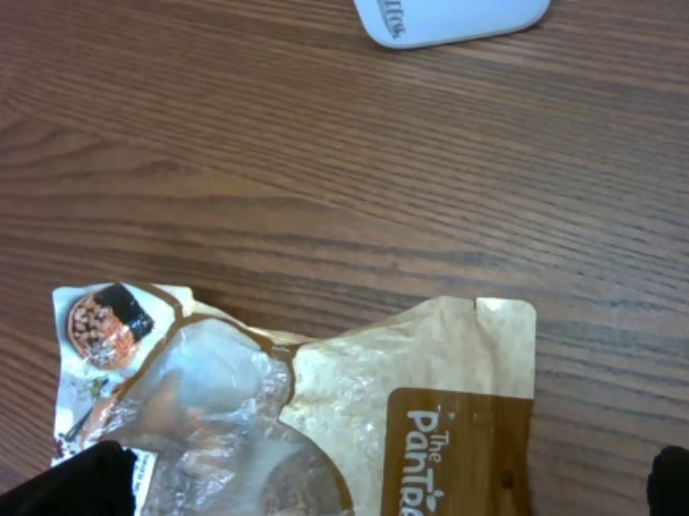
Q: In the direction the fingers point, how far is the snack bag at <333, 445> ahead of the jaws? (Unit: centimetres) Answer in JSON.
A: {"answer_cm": 9.0}
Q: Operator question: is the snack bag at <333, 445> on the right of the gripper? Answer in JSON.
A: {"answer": false}
